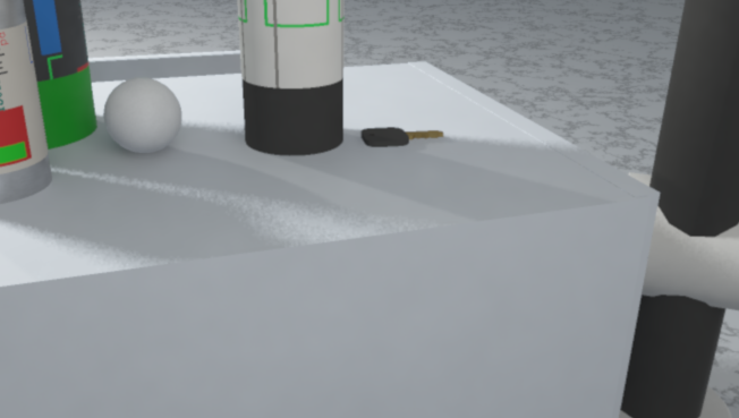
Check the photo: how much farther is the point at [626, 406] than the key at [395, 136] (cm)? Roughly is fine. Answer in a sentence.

The camera's distance to the point at [626, 406] is greater than its distance to the key at [395, 136] by 22 cm.

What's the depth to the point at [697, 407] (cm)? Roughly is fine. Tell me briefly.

The scene depth at the point at [697, 407] is 66 cm.

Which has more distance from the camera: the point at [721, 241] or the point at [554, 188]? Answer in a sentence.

Ranking the point at [554, 188] and the point at [721, 241] by depth, the farther comes out as the point at [721, 241].

